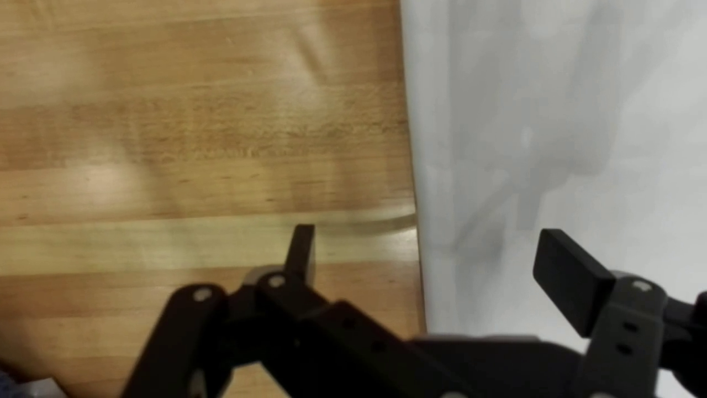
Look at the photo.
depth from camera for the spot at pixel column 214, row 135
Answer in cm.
About 16.6 cm.

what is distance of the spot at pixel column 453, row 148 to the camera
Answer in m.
About 0.162 m.

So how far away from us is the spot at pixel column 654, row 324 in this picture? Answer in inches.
About 3.6 in.

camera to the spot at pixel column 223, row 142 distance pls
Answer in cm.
About 16.7 cm.

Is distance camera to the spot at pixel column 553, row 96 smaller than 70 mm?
No.

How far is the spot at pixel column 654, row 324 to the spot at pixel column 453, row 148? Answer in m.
About 0.090 m.

